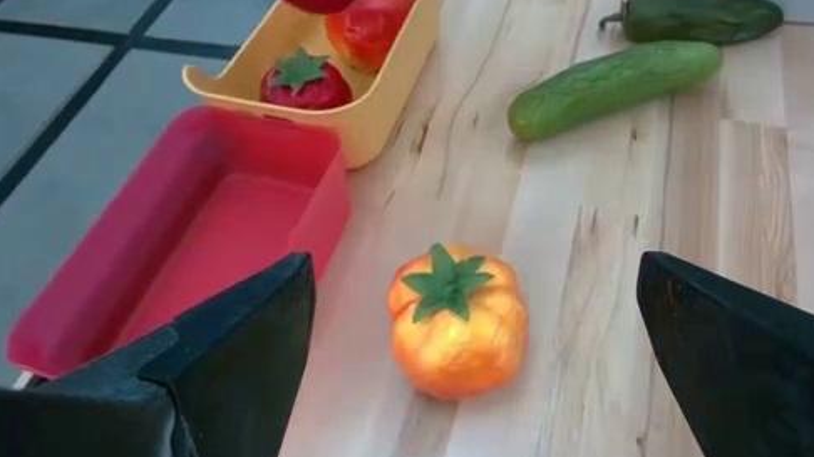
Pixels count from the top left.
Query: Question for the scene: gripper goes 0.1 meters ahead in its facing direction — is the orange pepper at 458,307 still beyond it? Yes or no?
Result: Yes
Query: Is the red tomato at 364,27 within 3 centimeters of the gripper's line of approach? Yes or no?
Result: No
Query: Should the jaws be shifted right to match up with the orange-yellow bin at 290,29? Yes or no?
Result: No
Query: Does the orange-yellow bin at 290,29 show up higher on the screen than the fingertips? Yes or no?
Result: Yes.
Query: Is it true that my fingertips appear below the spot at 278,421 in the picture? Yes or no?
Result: No.
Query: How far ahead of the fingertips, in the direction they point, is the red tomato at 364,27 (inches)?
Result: Around 13.6 inches to go.
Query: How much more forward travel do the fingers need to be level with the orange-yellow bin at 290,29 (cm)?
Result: 39.5 centimeters or so.
